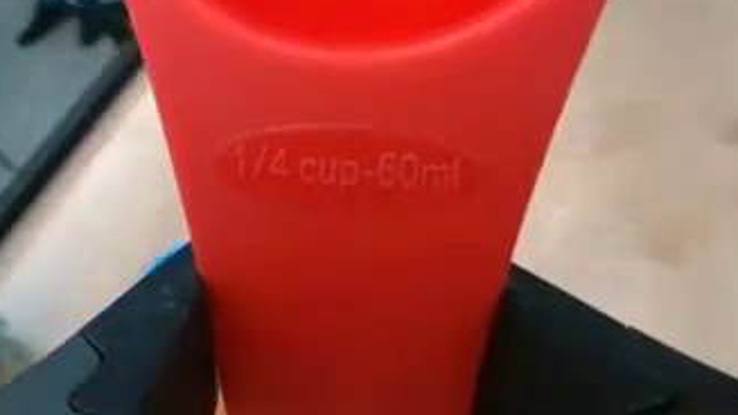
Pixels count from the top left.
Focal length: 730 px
Input: How far is the spot at (736, 10) from where the picture was taken?
Output: 18.5 inches
Input: Who's closer to the camera, the spot at (86, 55) or the spot at (468, 292)?
Output: the spot at (468, 292)
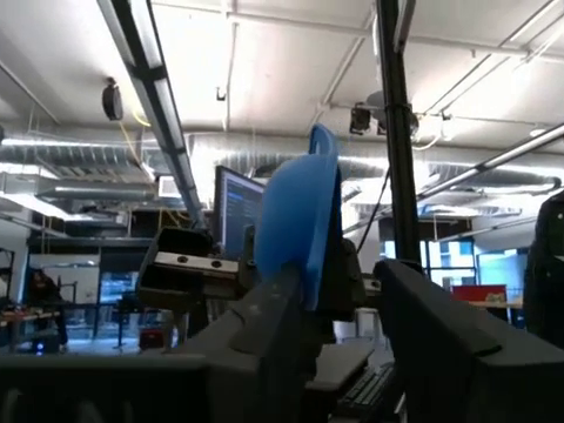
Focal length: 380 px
Input: How far is the spot at (262, 75) from where the picture was taken?
Output: 150.7 inches
Input: Who's closer to the camera, the spot at (120, 226) or the spot at (247, 167)?
Output: the spot at (247, 167)
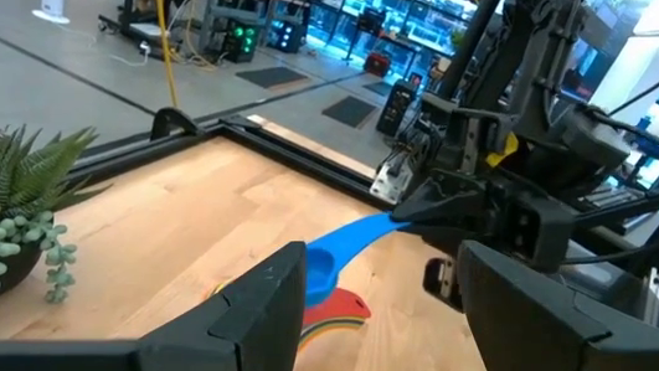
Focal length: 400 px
Input: How far is the spot at (269, 138) from where the picture was taken?
Output: 29.9 inches
Input: Who's closer to the camera, the spot at (400, 5) or the spot at (196, 62)?
Output: the spot at (196, 62)
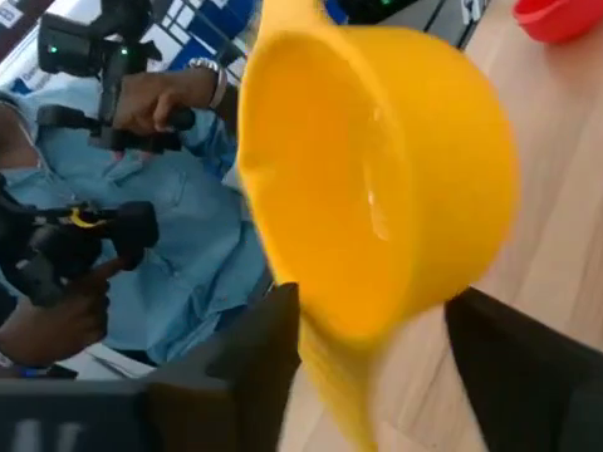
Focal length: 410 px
Input: How far is the spot at (294, 252) from where the picture was taken?
Output: 4.7 inches
Input: Who's closer to the camera, the spot at (226, 343) or the spot at (446, 377)?
Output: the spot at (226, 343)
